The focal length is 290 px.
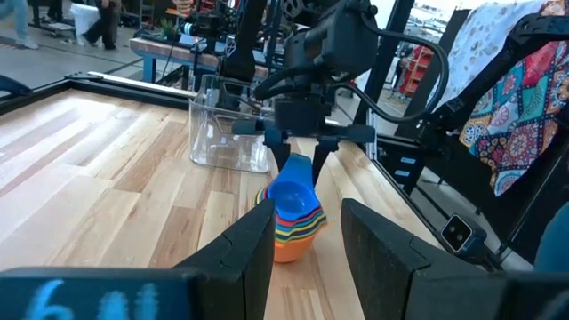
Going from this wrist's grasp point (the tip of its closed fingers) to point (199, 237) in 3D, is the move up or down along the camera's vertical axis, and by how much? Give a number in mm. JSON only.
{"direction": "down", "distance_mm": 70}

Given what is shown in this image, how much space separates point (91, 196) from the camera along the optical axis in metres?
0.357

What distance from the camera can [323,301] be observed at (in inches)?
11.77

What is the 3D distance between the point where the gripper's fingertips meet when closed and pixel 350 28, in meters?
0.241

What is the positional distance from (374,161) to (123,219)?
1.860 ft

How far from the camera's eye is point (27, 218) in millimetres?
304

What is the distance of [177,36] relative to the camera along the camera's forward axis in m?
1.853

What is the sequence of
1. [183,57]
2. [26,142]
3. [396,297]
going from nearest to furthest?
[396,297] < [26,142] < [183,57]

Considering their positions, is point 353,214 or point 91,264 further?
point 91,264

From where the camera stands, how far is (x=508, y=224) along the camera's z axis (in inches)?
88.23

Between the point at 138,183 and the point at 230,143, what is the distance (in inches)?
6.11

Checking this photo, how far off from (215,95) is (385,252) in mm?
671

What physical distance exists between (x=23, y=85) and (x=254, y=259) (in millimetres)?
696

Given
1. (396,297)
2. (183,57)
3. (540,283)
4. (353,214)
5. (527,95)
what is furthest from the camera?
(527,95)

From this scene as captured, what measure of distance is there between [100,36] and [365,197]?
5.848 meters

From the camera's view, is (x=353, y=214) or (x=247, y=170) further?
(x=247, y=170)

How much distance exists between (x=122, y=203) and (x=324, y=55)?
302 mm

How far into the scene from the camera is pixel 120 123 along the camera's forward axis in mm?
568

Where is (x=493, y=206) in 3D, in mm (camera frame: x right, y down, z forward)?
(1784, 380, 2450)

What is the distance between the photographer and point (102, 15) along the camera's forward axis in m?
4.754

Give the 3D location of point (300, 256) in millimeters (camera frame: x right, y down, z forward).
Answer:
(18, 115, 352)

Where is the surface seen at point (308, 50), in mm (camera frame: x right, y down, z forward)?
(24, -126, 323)

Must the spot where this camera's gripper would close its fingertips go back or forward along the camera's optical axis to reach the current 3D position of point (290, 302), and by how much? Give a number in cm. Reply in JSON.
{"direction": "forward", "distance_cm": 17.9}

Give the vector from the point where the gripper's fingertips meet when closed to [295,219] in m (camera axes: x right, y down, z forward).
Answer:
(0.000, 0.042, 0.203)

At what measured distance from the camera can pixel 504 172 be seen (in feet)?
7.211

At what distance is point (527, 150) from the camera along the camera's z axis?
198.0 centimetres

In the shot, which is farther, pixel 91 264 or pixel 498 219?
pixel 498 219
